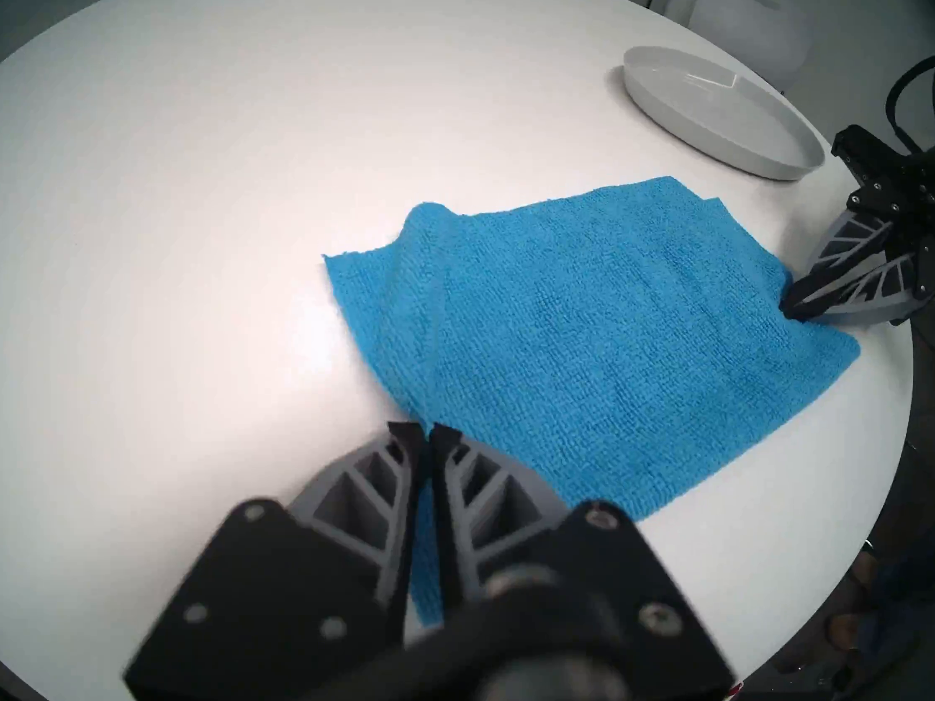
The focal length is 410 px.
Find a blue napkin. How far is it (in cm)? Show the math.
Pixel: (604, 337)
Endpoints: (512, 210), (701, 480)
Size in the image = √((701 − 512)² + (480 − 210)²) = 330 px
Physical size ≈ 13.9 cm
Depth = focal length × physical size ÷ size in the image = 410 × 13.9 ÷ 330 = 17.3 cm
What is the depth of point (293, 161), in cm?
20.9
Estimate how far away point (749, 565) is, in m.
0.113
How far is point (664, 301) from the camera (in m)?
0.172
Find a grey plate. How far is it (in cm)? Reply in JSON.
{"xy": [705, 103], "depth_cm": 31.9}
